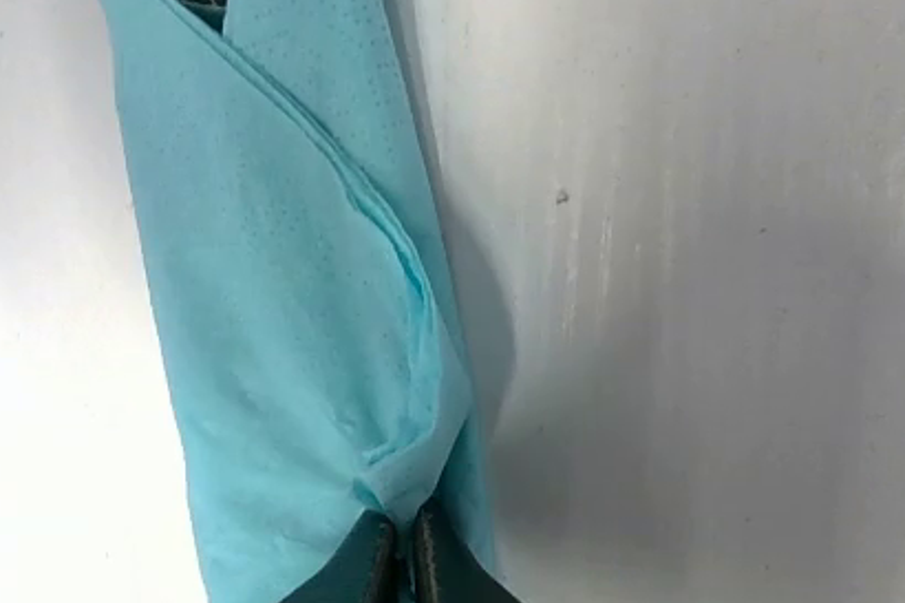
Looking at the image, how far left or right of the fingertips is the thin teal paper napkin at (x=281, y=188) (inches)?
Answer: 0.8 in left
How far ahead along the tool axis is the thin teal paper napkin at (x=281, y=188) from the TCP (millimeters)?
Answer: 41 mm
